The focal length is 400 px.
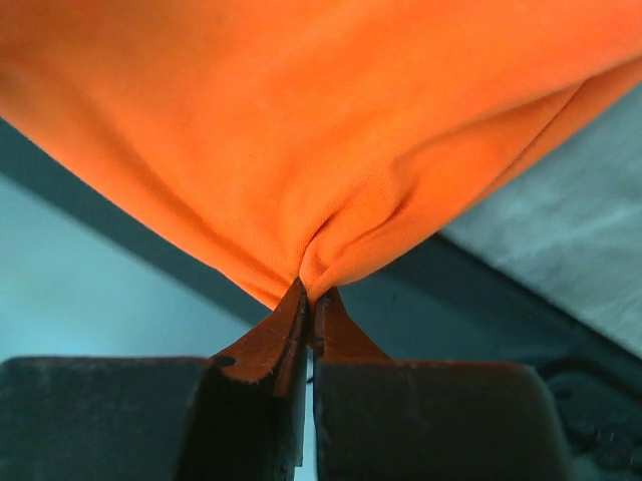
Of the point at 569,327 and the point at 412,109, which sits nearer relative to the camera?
the point at 412,109

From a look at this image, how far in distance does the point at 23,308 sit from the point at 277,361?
0.365 m

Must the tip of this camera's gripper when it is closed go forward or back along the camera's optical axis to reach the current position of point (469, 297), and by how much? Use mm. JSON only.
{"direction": "forward", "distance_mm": 20}

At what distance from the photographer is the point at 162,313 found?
27.1 centimetres

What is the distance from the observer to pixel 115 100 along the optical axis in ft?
0.472

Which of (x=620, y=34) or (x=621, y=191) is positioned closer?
(x=620, y=34)

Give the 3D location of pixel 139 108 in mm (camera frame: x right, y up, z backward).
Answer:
(-69, 47, -143)

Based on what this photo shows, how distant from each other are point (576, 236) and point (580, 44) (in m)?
0.067

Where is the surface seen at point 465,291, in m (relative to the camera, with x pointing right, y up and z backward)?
(0.059, -0.023, -0.169)

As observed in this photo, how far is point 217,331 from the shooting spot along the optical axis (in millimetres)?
258

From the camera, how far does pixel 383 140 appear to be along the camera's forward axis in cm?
12.0

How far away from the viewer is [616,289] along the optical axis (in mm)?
146

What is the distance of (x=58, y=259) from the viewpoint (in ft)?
0.914

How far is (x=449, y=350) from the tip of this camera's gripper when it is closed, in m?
0.085

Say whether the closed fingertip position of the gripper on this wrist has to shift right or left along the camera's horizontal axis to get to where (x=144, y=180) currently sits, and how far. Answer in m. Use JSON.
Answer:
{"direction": "left", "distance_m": 0.064}

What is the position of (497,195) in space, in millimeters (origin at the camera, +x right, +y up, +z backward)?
(60, 15, -141)

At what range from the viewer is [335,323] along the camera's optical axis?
0.098m

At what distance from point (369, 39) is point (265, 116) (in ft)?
0.136

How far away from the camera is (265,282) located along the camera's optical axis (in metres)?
0.147

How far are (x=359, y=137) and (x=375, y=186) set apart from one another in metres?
0.017

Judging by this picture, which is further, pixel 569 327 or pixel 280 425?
pixel 569 327

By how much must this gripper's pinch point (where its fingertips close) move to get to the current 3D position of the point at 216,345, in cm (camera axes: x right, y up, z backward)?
(-7.2, -5.4, -11.9)

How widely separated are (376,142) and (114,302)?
248mm

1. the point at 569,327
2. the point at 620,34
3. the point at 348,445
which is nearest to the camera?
the point at 348,445

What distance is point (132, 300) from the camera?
10.80 inches

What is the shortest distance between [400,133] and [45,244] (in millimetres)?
272

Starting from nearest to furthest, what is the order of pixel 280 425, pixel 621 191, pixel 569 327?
1. pixel 280 425
2. pixel 621 191
3. pixel 569 327
